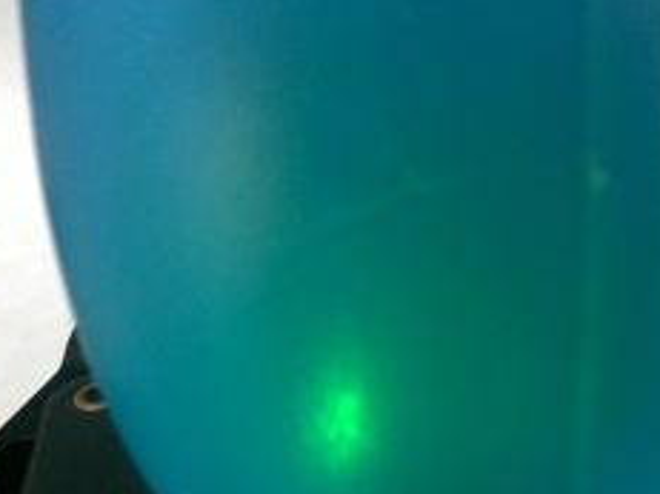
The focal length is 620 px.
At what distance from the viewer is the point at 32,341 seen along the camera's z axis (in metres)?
0.25

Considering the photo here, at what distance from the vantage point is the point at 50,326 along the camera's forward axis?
0.831 feet

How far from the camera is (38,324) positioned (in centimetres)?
25.4

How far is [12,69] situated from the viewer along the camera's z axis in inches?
12.64

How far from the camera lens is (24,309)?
25.7cm

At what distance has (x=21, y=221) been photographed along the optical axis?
0.910ft

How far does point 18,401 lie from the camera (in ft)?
0.78
